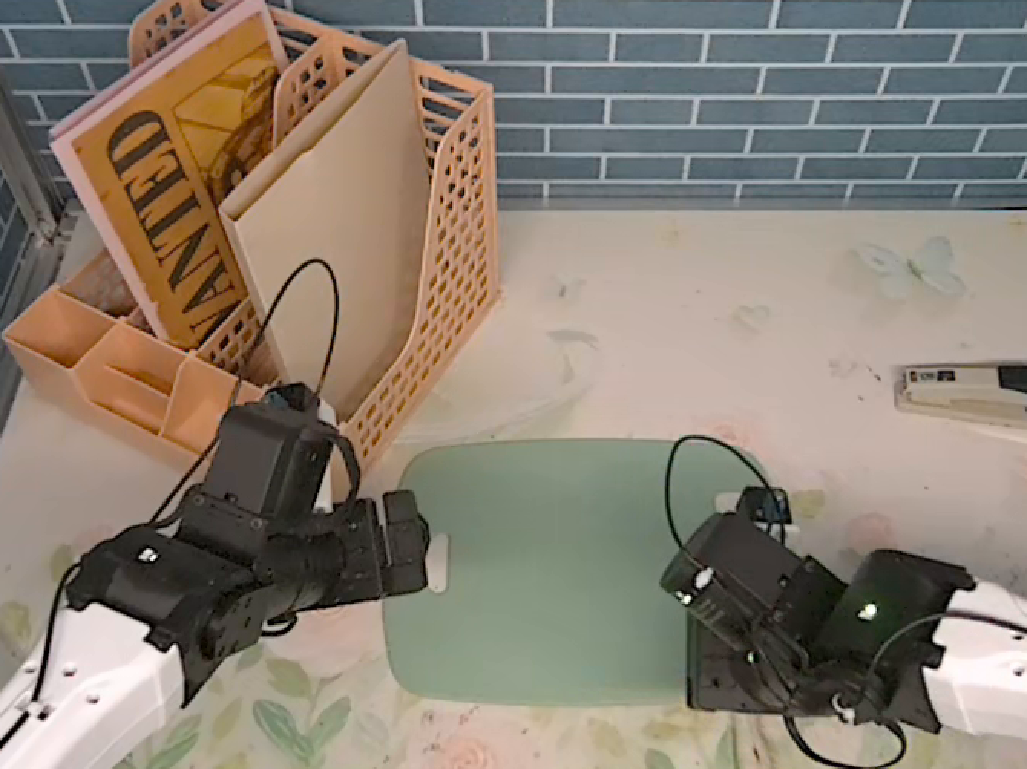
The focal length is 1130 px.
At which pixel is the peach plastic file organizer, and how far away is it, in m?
(189, 5), 1.048 m
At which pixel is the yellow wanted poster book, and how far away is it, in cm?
(154, 153), 92.4 cm
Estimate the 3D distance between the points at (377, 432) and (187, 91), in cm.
33.4
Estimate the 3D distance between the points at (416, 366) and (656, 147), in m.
0.376
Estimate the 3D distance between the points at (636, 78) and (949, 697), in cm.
73.3
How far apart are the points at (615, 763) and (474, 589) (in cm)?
17.9
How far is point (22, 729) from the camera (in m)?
0.487
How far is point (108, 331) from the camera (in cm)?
100.5
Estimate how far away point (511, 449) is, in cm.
104.4
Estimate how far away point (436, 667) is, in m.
0.909
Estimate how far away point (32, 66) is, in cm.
112.5
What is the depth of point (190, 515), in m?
0.622
